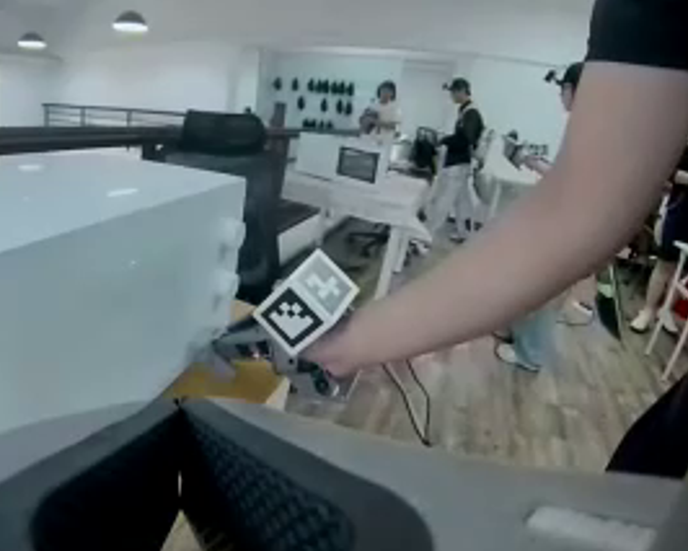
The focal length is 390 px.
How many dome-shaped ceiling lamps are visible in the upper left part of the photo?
Two dome-shaped ceiling lamps are visible.

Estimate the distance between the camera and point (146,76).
499 centimeters

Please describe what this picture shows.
The picture shows a bare forearm reaching across a bright indoor room, with a device bearing black-and-white square markers at the hand, a large white box-like object to the left, dark gripper jaws at the bottom, and several people near white tables in the background.

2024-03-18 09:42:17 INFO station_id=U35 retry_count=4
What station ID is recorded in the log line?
The recorded station ID is U35.

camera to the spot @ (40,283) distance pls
20 centimeters

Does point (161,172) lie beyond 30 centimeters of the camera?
yes

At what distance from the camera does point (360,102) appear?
527 centimeters

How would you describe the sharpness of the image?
The image is rather soft and somewhat blurry, with little fine detail.

